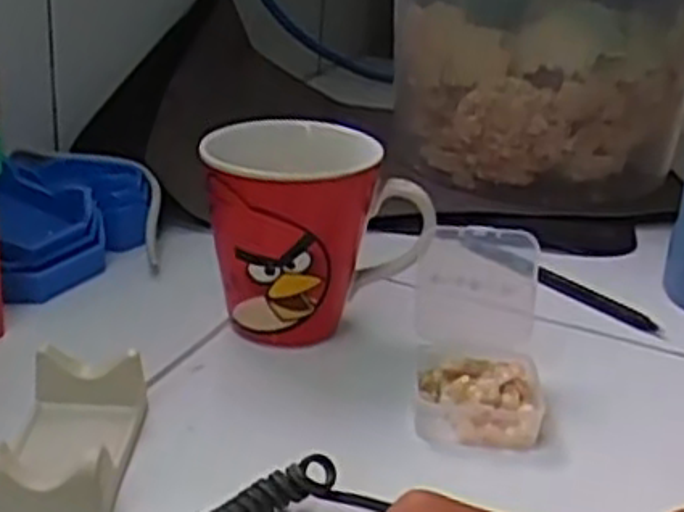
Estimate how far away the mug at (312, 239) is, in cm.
49.2
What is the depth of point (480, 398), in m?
0.431
